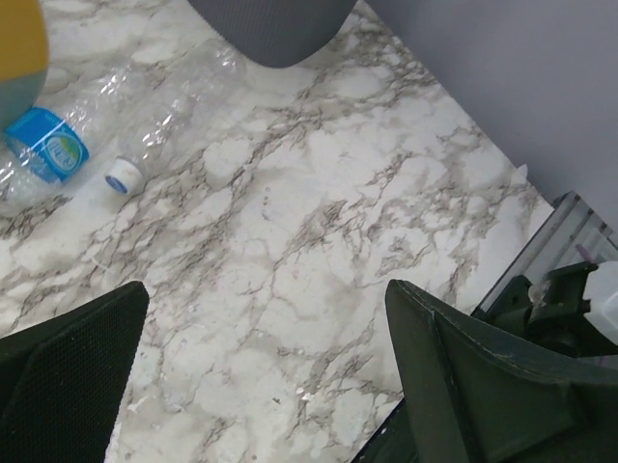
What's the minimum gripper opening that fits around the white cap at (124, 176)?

3.3 cm

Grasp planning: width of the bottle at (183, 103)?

7.1 cm

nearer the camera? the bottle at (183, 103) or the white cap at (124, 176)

The white cap

